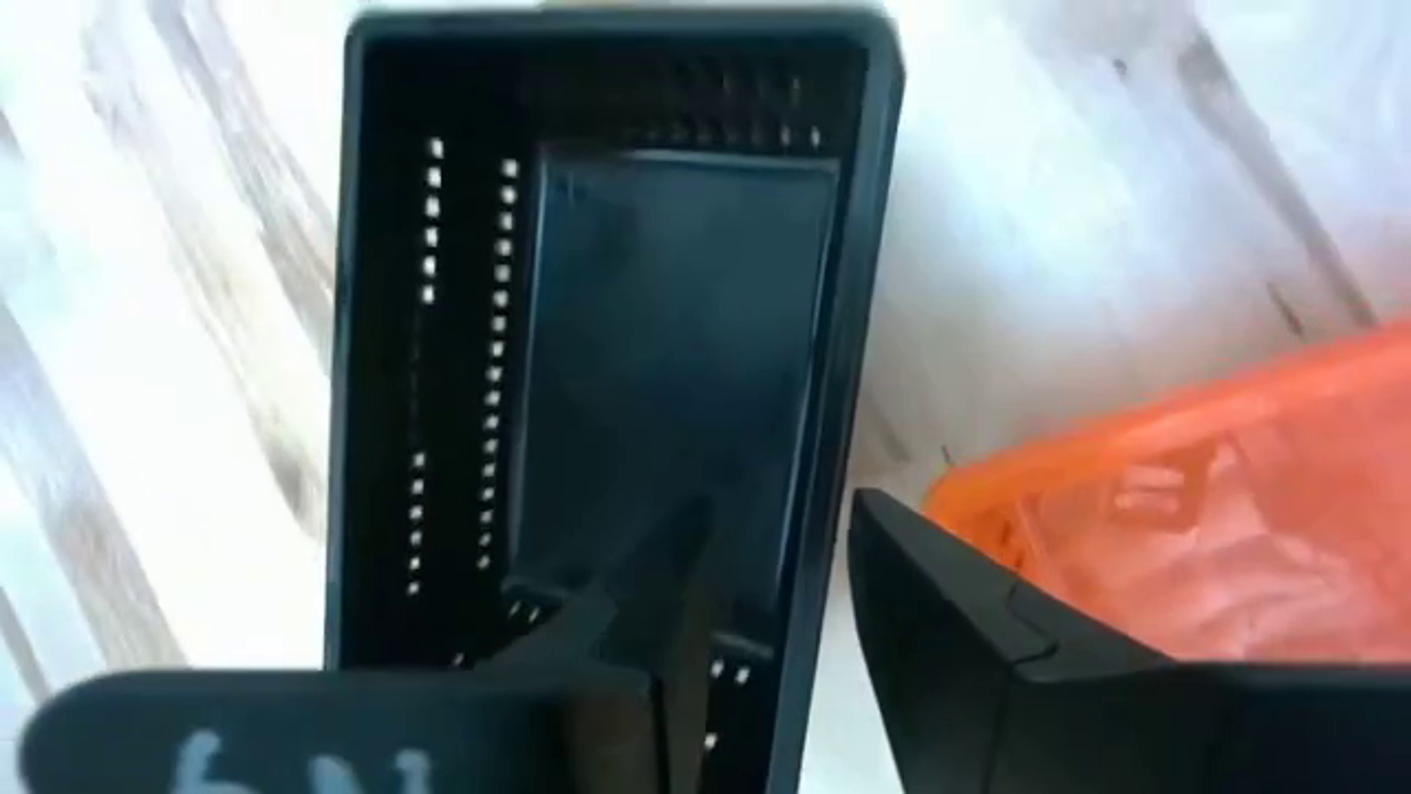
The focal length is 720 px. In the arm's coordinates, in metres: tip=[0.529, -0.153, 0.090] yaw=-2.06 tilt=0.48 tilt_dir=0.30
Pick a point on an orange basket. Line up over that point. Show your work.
Orange basket: at (1202, 517)
Where the gripper would land: (858, 467)
Gap right in the picture ≈ 0.074 m
Gap up in the picture ≈ -0.007 m
Picture right, in the arm's axes = (cos(yaw), sin(yaw)) = (cos(-2.06), sin(-2.06)) = (-0.470, -0.883)
Picture up, in the arm's axes = (-sin(yaw), cos(yaw)) = (0.883, -0.470)
Move = gap right × picture right + gap up × picture up = 0.074 × (-0.470, -0.883) + (-0.007) × (0.883, -0.470) = (-0.041, -0.062) m
New position = tip + move = (0.529, -0.153) + (-0.041, -0.062) = (0.488, -0.215) m
Length of the move = √((-0.041)² + (-0.062)²) = 0.074 m
Lined up before moving (within 0.02 m)? 0.074 ≥ 0.02, so no
